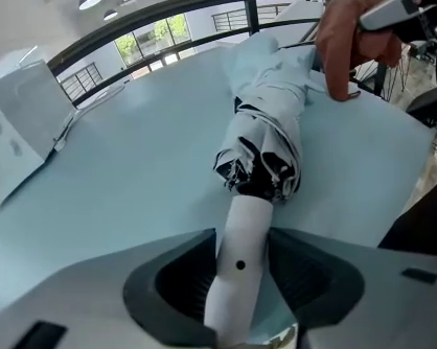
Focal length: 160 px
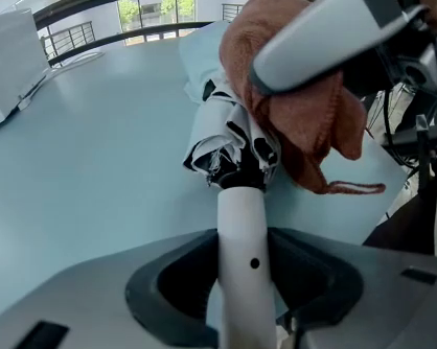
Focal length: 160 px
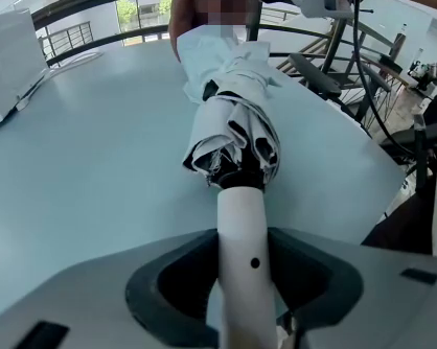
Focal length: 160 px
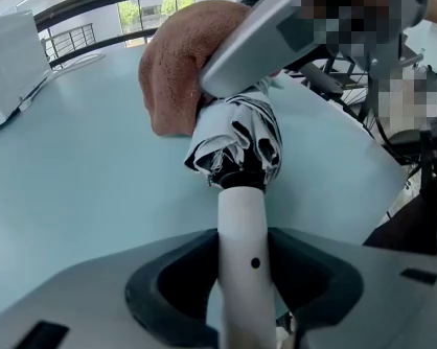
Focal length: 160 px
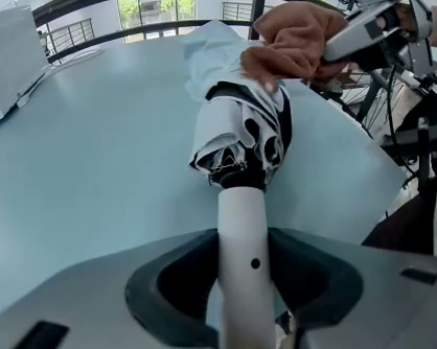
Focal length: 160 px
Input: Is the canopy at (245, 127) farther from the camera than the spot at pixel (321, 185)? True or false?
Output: false
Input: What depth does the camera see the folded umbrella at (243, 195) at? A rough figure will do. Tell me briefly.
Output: Roughly 10 centimetres.
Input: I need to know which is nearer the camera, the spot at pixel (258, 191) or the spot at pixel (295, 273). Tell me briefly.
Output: It's the spot at pixel (295, 273).
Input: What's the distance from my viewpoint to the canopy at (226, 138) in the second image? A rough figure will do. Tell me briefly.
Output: 9 centimetres.
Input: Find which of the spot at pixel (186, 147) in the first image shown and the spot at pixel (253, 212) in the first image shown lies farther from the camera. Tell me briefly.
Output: the spot at pixel (186, 147) in the first image shown
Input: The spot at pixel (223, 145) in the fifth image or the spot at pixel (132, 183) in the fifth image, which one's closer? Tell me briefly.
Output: It looks like the spot at pixel (223, 145) in the fifth image is nearer.
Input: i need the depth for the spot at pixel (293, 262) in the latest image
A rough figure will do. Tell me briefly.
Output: The depth is 7 centimetres.
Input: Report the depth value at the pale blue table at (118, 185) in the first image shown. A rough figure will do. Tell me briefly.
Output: Depth: 20 centimetres.
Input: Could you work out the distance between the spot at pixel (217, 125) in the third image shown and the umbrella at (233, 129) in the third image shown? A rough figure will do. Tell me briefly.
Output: Straight line: 1 centimetre.
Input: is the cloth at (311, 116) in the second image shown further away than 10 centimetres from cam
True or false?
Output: false
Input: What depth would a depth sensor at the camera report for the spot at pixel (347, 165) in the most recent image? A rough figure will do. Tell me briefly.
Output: It's 15 centimetres away.
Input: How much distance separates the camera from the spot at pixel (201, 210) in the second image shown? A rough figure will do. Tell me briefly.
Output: 12 centimetres.
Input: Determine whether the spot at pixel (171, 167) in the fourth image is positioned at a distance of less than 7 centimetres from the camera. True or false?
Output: false
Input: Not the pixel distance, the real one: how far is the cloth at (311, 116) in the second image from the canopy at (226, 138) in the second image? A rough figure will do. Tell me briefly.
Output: Around 5 centimetres.
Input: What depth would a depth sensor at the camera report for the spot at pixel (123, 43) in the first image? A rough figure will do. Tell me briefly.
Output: 397 centimetres, roughly.
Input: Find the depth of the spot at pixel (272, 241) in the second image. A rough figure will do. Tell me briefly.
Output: 9 centimetres, roughly.
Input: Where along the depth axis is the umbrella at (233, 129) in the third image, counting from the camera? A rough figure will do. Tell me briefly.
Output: Approximately 10 centimetres.
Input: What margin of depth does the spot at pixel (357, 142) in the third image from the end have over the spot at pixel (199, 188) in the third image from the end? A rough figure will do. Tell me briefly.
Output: 3 centimetres.
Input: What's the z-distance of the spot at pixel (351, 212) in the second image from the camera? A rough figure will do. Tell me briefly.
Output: Depth: 12 centimetres.
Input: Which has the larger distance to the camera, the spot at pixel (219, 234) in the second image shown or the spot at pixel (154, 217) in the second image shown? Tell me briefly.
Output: That's the spot at pixel (154, 217) in the second image shown.
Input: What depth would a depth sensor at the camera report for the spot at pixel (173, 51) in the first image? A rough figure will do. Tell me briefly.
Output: It's about 64 centimetres away.
